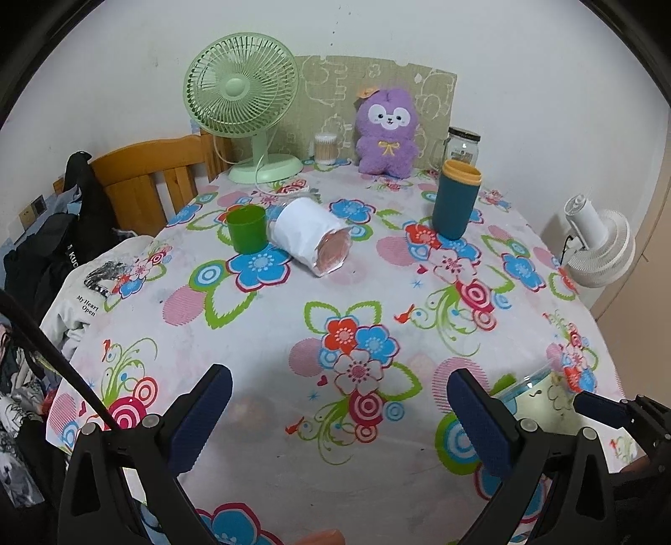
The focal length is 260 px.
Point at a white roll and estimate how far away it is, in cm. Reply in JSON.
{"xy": [308, 235], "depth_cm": 25.2}
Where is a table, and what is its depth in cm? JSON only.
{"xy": [260, 457], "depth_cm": 15.1}
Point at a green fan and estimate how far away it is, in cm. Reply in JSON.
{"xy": [241, 88], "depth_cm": 30.7}
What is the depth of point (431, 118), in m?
0.50
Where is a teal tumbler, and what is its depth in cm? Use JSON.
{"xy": [455, 199], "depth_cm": 30.7}
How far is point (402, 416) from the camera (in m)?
0.18
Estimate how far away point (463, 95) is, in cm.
43.8
